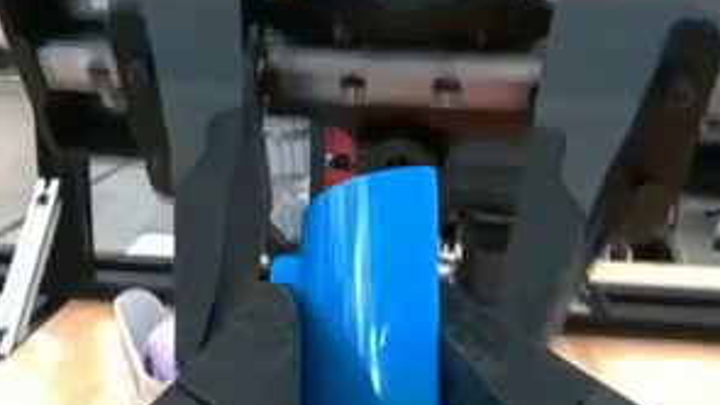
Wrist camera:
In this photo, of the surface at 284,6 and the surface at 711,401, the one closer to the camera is the surface at 284,6.
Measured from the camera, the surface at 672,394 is 56 centimetres away.
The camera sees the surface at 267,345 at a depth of 8 centimetres.
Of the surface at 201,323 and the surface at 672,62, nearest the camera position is the surface at 201,323.
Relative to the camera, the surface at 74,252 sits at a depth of 66 centimetres.
